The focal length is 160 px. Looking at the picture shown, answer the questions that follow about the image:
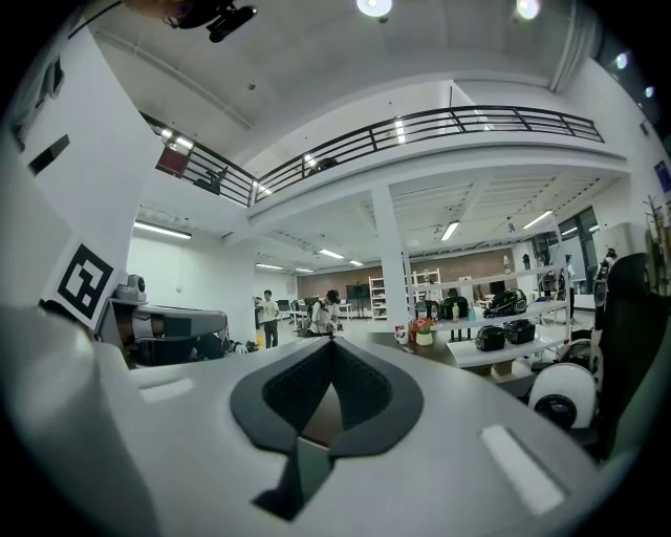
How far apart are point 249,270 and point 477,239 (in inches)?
175.75

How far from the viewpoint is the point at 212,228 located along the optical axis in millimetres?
2706

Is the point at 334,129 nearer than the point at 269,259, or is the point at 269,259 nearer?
the point at 334,129

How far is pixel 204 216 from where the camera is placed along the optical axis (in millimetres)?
2192

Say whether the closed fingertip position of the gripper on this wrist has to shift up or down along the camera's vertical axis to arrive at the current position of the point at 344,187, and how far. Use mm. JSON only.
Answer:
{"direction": "up", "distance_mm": 1008}

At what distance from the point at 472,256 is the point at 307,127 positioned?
629.6 centimetres

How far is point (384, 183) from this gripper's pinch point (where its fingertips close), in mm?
1863

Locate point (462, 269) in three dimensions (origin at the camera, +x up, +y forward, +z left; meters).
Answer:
(-0.114, 4.520, -4.291)

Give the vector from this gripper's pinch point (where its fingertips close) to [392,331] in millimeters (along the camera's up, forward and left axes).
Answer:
(-543, 1210, -516)

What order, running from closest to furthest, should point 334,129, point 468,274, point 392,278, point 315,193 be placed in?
point 392,278
point 315,193
point 334,129
point 468,274

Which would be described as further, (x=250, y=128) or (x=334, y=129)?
(x=334, y=129)

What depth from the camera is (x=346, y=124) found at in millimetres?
3110

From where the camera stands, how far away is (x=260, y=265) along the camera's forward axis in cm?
480.1

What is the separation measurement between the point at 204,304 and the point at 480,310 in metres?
4.473

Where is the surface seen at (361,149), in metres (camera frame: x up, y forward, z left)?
(1.738, 2.043, -0.377)

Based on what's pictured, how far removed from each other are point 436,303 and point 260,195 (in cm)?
352.4

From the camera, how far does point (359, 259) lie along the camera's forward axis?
533.1cm

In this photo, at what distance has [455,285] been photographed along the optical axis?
129.8 cm

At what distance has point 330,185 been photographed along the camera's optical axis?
189.5 cm

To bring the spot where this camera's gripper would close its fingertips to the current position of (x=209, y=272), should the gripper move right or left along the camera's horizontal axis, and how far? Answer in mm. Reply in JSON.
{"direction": "left", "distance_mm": 2695}

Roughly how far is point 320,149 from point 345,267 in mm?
3684

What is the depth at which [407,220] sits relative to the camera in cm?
306.5

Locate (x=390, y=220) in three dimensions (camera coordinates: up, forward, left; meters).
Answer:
(0.464, 1.553, -0.563)

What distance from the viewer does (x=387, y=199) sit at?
1.581 meters

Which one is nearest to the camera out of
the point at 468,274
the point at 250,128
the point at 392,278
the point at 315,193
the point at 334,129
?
the point at 392,278

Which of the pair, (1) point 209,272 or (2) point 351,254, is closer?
(1) point 209,272

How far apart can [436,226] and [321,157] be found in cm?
284.6
